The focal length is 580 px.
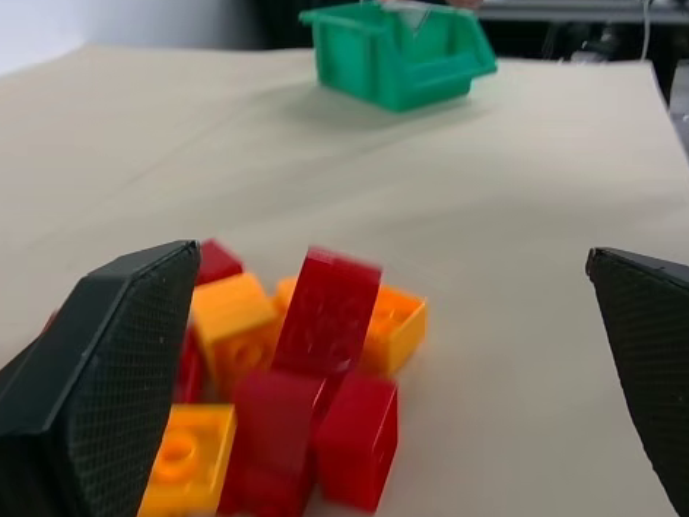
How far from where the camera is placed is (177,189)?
411 mm

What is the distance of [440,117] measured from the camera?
1.761ft

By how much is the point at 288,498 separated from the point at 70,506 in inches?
5.09

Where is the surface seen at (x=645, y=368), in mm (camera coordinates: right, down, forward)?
(44, 16, 84)

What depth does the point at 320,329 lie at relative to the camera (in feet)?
0.690

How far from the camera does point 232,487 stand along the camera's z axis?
18.6cm

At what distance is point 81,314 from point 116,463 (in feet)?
0.060

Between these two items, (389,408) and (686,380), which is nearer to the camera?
(686,380)

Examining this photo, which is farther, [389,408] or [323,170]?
[323,170]

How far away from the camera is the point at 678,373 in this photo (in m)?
0.075

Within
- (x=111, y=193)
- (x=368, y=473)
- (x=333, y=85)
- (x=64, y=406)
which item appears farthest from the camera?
(x=333, y=85)

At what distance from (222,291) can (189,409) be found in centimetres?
7.0

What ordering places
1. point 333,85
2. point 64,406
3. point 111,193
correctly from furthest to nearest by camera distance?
point 333,85 → point 111,193 → point 64,406

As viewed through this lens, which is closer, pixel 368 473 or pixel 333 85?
pixel 368 473

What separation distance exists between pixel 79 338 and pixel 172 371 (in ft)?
0.089

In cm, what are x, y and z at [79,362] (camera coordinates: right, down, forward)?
(-2.8, 1.1, 6.3)

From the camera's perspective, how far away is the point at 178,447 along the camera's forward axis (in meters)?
0.173

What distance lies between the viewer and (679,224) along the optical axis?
1.125ft

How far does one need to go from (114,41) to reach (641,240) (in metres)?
0.760

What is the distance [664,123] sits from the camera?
49.6 cm

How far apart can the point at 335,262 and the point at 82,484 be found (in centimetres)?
15.7

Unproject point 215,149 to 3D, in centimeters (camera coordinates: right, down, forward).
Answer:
(-10.8, -9.1, 47.9)

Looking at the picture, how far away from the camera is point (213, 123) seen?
21.13 inches
